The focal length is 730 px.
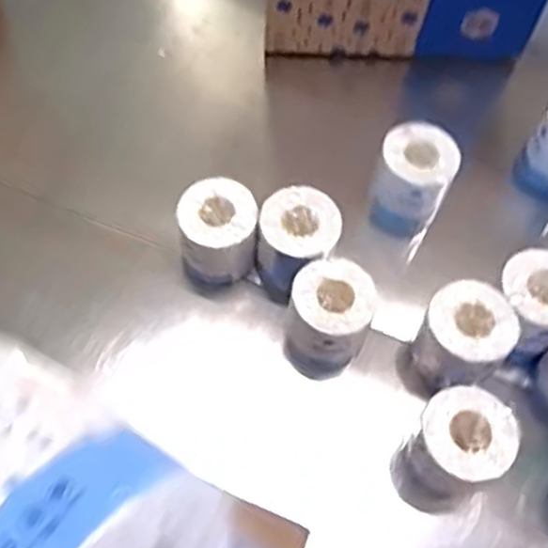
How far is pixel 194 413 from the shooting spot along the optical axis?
947mm

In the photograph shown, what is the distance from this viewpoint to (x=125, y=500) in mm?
208

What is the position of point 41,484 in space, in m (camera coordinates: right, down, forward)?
(-0.068, 0.061, 0.211)

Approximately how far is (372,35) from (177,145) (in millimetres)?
427

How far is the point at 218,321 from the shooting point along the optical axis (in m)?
0.989

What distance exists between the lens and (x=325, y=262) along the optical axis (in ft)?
2.891

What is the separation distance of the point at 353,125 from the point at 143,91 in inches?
14.97

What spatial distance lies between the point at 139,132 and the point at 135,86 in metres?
0.085

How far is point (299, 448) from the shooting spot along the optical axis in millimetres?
972

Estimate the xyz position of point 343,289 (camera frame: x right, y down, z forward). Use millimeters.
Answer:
(78, 16, 863)

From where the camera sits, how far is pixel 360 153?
50.46 inches

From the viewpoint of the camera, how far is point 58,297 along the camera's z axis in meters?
1.023

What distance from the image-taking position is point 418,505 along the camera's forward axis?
2.913ft

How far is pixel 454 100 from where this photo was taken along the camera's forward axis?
1234 millimetres

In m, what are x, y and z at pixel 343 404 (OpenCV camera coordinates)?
(0.089, 0.172, 0.995)

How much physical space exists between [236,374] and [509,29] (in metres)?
0.667

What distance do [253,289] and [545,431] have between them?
0.431m
